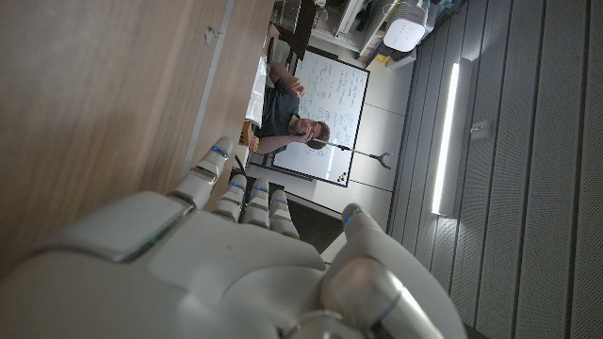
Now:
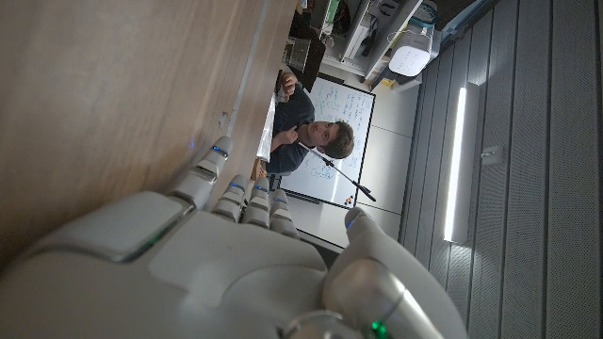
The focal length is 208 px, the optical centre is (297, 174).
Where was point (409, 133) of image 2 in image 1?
[402, 111]
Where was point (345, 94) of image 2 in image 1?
[339, 70]
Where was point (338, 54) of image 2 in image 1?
[333, 28]
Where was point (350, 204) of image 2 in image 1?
[343, 181]
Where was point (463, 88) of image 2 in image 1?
[456, 64]
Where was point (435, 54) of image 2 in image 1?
[430, 28]
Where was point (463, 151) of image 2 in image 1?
[453, 126]
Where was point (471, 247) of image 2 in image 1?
[457, 219]
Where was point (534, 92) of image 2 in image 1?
[524, 66]
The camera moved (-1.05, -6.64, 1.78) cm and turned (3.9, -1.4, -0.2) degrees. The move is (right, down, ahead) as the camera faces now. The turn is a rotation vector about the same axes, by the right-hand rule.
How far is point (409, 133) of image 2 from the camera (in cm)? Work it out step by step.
In image 1: (402, 111)
Lens distortion: small
With the camera's turn undone = (402, 111) rotated by (-3.9, 1.4, 0.2) degrees = (407, 126)
Parallax in y = 126 - 133 = -7 px, too small to triangulate
Estimated depth ≈ 248.9 cm
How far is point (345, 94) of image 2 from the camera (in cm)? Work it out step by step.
In image 1: (339, 70)
Lens distortion: small, but non-square pixels can throw off triangulation
Estimated depth ≈ 217.7 cm
